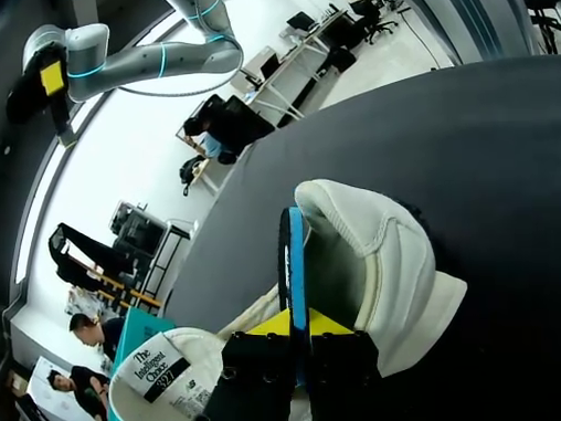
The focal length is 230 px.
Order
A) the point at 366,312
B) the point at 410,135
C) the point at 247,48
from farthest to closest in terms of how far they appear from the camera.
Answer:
1. the point at 247,48
2. the point at 410,135
3. the point at 366,312

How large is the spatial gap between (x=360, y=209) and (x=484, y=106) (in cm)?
22.3

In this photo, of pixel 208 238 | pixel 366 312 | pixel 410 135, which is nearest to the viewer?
pixel 366 312

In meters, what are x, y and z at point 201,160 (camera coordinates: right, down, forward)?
(-0.931, -0.584, 2.593)

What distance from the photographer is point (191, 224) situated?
2.878 meters

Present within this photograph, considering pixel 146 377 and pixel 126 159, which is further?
pixel 126 159

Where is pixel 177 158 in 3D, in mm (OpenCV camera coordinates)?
(-1336, -672, 2754)

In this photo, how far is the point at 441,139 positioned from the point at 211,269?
506 mm

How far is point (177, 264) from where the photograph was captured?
2.915 meters

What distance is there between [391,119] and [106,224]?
317.6cm

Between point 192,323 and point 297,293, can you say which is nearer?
point 297,293

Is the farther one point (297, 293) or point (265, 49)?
point (265, 49)

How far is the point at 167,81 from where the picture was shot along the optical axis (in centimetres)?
257.7

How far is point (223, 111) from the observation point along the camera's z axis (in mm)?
1905

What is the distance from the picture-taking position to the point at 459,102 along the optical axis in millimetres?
192

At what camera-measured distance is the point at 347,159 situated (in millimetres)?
315

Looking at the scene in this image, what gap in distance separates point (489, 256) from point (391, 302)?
0.327 ft

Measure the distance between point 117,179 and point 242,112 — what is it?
1.814 meters

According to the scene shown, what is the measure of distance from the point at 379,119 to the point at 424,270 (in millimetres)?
274

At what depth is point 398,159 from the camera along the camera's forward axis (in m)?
0.235

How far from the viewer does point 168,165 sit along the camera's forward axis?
2.712 meters

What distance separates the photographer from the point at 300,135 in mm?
511

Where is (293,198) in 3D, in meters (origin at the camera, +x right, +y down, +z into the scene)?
(0.020, -0.020, 0.378)
